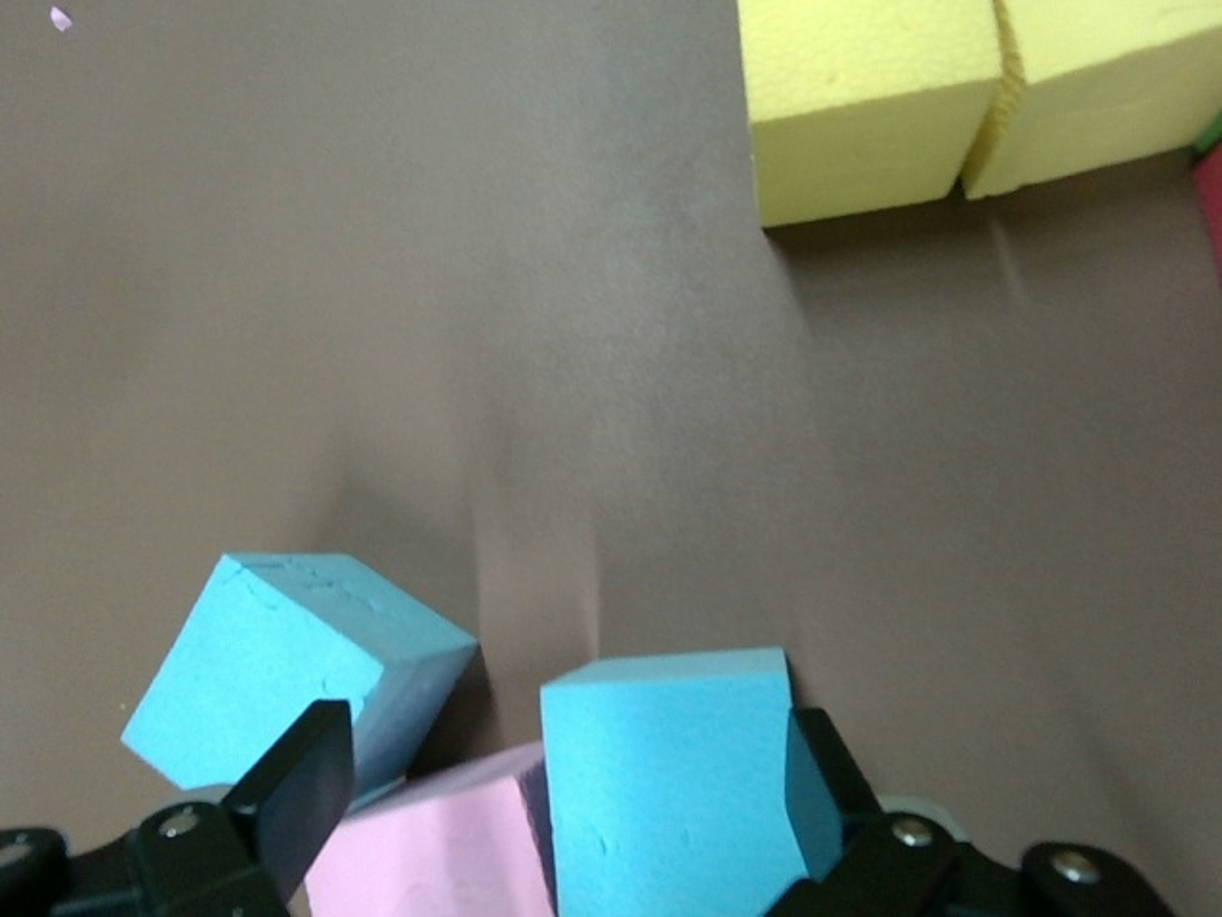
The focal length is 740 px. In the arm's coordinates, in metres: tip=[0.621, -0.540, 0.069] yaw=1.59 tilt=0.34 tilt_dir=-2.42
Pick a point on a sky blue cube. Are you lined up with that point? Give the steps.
Sky blue cube: at (669, 776)
Where the gripper would land: (583, 737)
Gap right in the picture ≈ 0.021 m
Gap up in the picture ≈ -0.008 m
Picture right, in the arm's axes = (cos(yaw), sin(yaw)) = (cos(1.59), sin(1.59)) = (-0.019, 1.000)
Picture up, in the arm's axes = (-sin(yaw), cos(yaw)) = (-1.000, -0.019)
Move = gap right × picture right + gap up × picture up = 0.021 × (-0.019, 1.000) + (-0.008) × (-1.000, -0.019) = (0.008, 0.021) m
Target = tip + move = (0.621, -0.540) + (0.008, 0.021) = (0.629, -0.519) m
Length of the move = √(0.008² + 0.021²) = 0.022 m
Lined up (within 0.02 m)? 0.022 ≥ 0.02, so no
